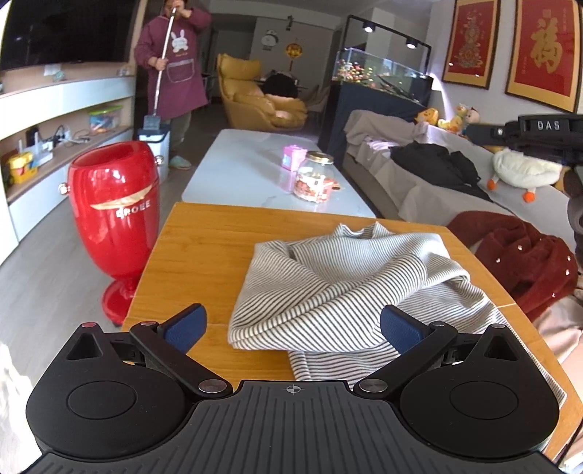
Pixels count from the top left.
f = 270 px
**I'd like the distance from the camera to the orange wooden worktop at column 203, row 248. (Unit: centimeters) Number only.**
36.0

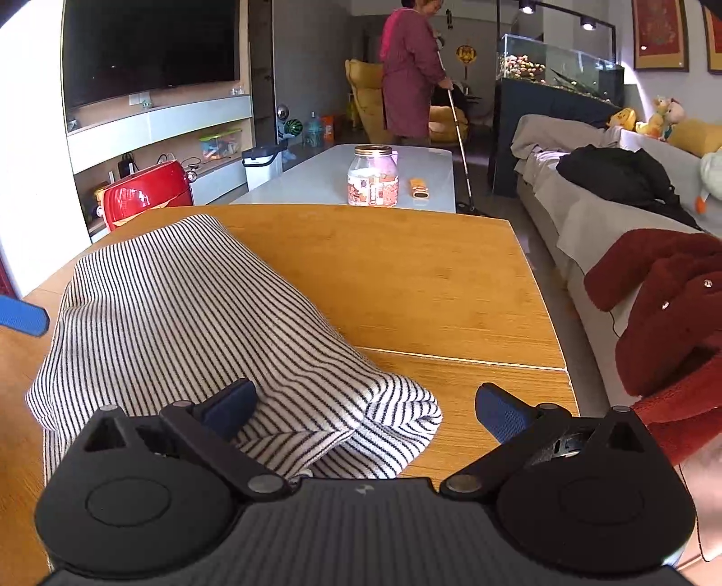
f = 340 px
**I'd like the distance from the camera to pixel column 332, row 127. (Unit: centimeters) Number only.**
429.1

